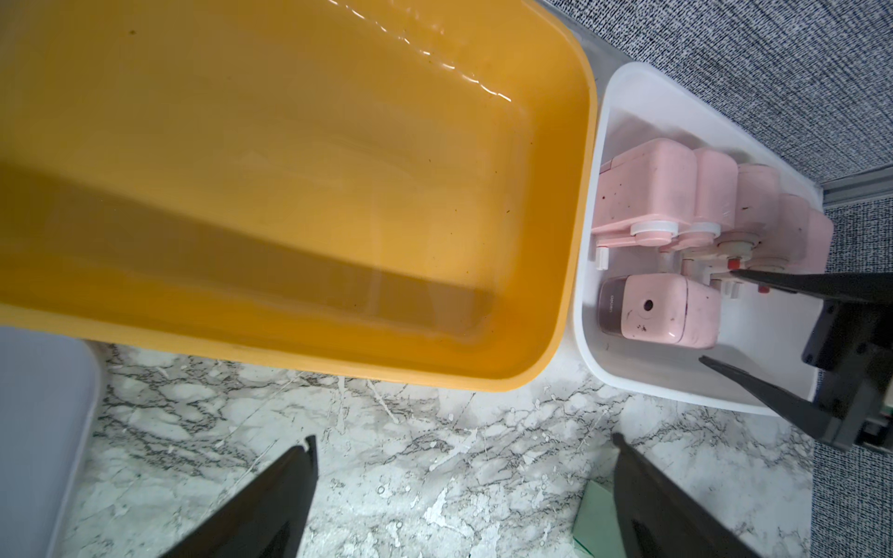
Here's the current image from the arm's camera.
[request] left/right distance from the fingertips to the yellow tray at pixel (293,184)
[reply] left: 11.2cm
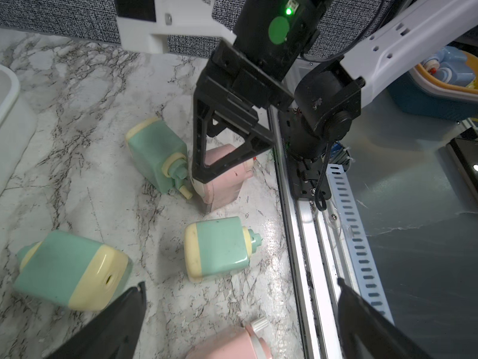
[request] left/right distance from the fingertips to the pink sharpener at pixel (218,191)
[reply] left: 2.1cm
